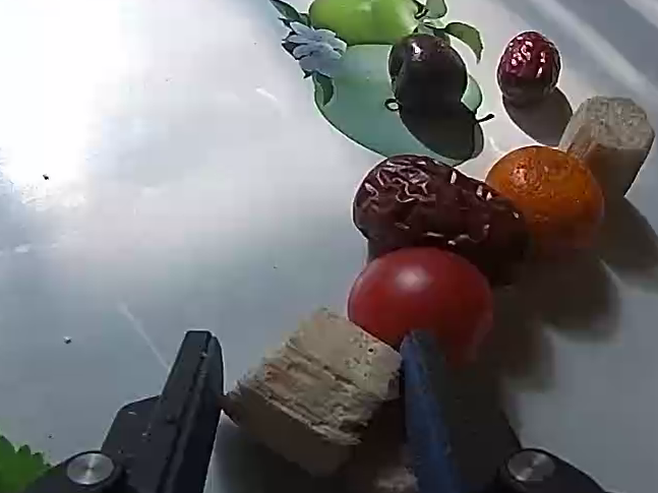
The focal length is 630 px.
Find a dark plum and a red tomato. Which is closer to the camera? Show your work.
Dark plum: at (428, 71), depth ≈ 18.5 cm
Red tomato: at (421, 303), depth ≈ 12.8 cm
Depths: 12.8 < 18.5
Answer: red tomato
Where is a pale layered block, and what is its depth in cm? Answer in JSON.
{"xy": [314, 399], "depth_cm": 10.6}
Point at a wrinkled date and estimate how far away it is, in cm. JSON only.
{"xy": [436, 217], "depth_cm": 14.2}
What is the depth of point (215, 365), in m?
0.113
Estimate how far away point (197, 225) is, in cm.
15.9
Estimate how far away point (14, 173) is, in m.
0.159
